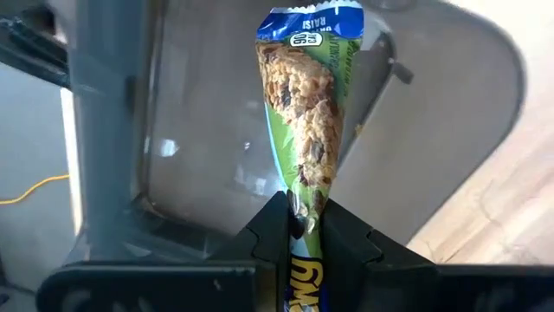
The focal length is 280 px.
Need to know the nearer one: pixel (366, 289) or pixel (211, 66).
Options: pixel (211, 66) | pixel (366, 289)
Answer: pixel (366, 289)
Please report the distance between the lens and pixel (325, 219).
Options: 1.6 inches | 0.8 inches | 3.2 inches | 0.4 inches
Answer: 3.2 inches
Order pixel (39, 44) and pixel (108, 141) by distance to the camera: which is closest?
Options: pixel (39, 44) | pixel (108, 141)
Answer: pixel (39, 44)
Depth to pixel (212, 137), please.
Options: 4.0 inches | 22.7 inches | 12.7 inches | 7.1 inches
Answer: 7.1 inches
Find the distance between pixel (212, 137) and pixel (39, 44).
Options: 13.9 inches | 7.3 inches | 3.8 inches | 2.0 inches
Answer: 3.8 inches
Can you tell how far pixel (535, 236) is from the camera?
Options: 11.1 inches | 17.4 inches | 7.1 inches | 4.6 inches
Answer: 7.1 inches
